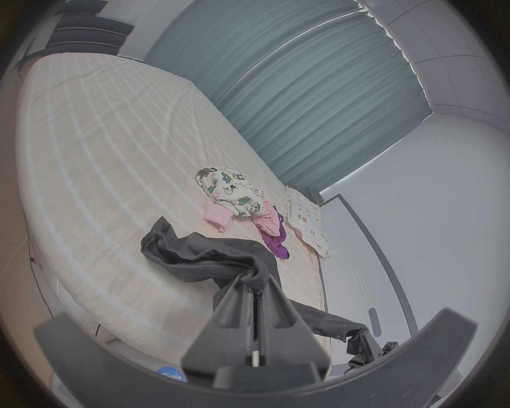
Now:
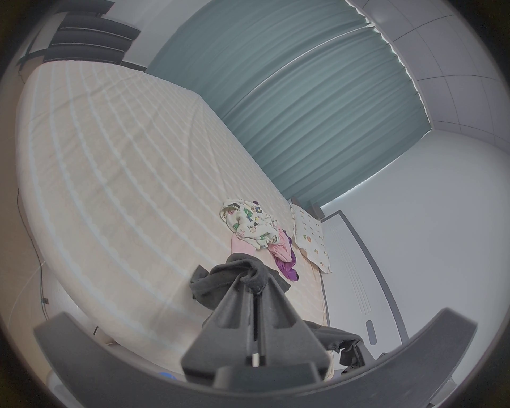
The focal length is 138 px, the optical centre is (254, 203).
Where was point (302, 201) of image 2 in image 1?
[300, 187]
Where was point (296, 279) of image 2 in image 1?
[287, 257]
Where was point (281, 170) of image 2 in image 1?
[277, 155]
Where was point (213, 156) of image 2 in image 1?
[198, 129]
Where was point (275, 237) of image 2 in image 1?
[257, 204]
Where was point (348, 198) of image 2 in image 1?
[348, 182]
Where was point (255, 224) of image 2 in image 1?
[232, 186]
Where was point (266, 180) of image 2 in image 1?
[259, 162]
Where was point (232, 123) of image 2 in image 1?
[225, 108]
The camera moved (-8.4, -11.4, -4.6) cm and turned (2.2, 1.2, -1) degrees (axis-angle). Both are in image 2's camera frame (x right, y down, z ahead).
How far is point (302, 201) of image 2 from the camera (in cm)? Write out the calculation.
Same point in image 1: (300, 187)
Lens distortion: small
Without the rotation = (300, 187) rotated by (-2.2, -1.2, 1) degrees = (297, 193)
Disparity in y = 193 - 201 = -8 px, too small to triangulate
Depth ≈ 185.9 cm
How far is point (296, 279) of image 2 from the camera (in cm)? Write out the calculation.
Same point in image 1: (287, 257)
Lens distortion: too large to triangulate
Depth ≈ 62.1 cm
